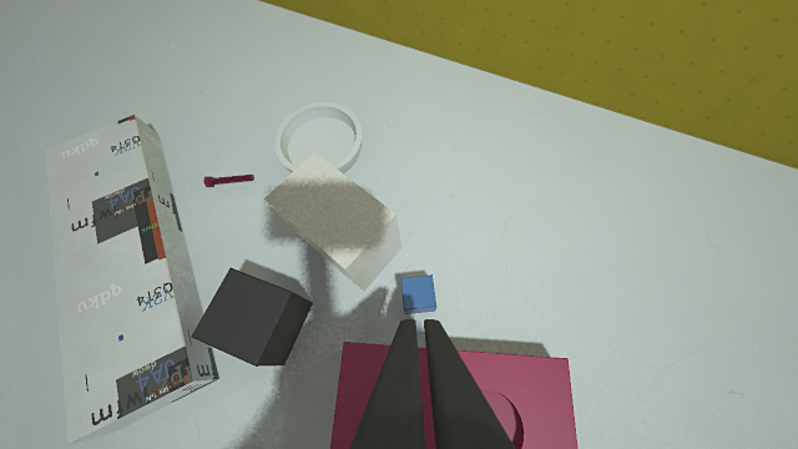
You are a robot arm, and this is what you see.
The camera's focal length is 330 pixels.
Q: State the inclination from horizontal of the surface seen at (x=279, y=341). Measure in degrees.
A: 90 deg
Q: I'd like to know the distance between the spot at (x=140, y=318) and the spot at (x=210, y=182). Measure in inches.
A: 3.9 inches
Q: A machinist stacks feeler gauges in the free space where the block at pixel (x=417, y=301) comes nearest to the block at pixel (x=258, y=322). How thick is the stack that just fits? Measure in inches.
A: 2.2 inches
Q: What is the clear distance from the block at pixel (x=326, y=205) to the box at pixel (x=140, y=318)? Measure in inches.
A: 2.9 inches
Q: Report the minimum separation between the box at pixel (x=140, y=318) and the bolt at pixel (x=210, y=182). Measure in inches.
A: 1.0 inches
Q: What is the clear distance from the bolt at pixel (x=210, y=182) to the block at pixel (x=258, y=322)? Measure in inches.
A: 3.0 inches
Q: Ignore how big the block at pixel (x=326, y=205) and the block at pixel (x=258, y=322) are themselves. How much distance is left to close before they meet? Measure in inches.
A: 1.0 inches
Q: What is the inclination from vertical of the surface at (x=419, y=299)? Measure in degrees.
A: 90 deg
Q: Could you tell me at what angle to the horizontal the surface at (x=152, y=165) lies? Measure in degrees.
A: 90 deg
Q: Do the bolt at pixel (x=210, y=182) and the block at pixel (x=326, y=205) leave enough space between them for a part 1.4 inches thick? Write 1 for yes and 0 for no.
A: 1
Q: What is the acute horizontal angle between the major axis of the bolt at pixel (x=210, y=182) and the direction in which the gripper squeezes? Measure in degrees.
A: 5 deg
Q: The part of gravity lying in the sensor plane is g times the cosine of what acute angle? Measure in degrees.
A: 68 deg
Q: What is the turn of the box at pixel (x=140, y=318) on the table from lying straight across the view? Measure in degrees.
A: 64 deg
